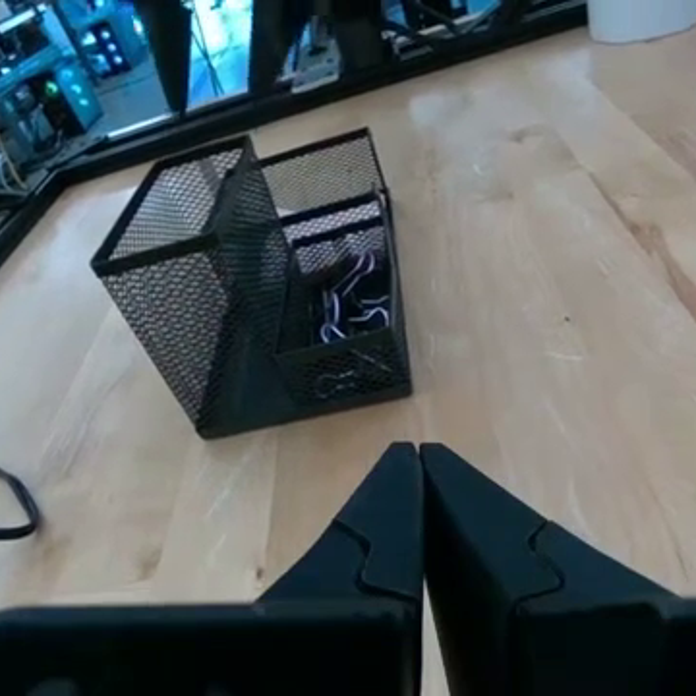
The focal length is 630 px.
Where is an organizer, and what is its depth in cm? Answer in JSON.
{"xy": [240, 231], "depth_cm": 27.8}
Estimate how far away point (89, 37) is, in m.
4.228
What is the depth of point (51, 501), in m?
0.294
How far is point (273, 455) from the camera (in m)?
0.274
